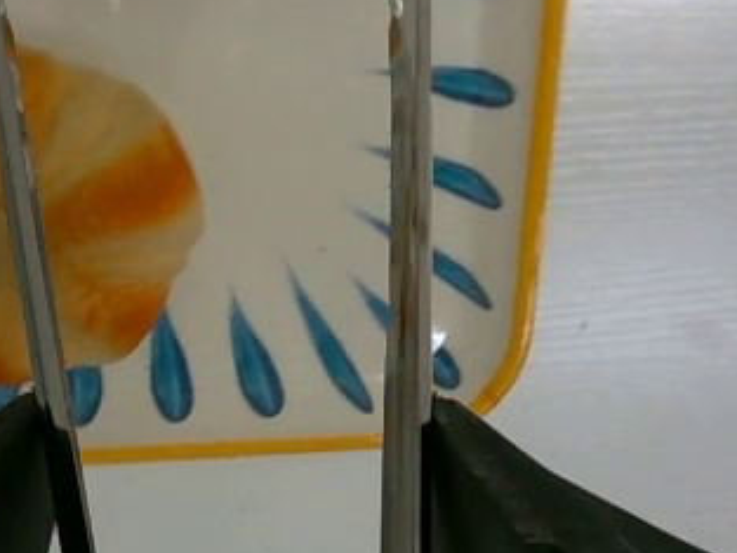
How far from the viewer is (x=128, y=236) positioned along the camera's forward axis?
29.7cm

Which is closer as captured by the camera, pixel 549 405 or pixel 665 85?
pixel 665 85

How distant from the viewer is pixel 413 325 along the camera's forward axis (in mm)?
335

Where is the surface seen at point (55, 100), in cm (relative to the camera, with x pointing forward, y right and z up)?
(28.3, -9.8, 5.5)

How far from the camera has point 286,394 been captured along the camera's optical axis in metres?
0.341

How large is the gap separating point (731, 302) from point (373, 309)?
14.0 centimetres

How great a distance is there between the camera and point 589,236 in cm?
34.4

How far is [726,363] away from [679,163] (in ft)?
0.286

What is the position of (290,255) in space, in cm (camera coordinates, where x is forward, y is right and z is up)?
(32.2, -2.7, 0.7)

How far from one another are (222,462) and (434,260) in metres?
0.111

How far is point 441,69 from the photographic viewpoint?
31.1cm

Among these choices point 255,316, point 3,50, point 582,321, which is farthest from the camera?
point 582,321

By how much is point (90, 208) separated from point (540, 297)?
166 mm

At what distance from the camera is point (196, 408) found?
33.5cm

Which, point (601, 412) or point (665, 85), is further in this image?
point (601, 412)

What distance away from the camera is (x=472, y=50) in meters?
0.311

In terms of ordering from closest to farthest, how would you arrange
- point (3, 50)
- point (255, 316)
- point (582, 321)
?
point (3, 50)
point (255, 316)
point (582, 321)

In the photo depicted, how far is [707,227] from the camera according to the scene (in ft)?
1.157

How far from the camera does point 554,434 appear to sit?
0.371 m

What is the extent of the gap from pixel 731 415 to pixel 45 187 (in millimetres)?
280

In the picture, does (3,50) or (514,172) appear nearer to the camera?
(3,50)

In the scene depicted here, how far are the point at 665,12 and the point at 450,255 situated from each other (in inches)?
4.24

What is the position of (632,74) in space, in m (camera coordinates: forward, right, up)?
(0.326, 0.089, 0.069)
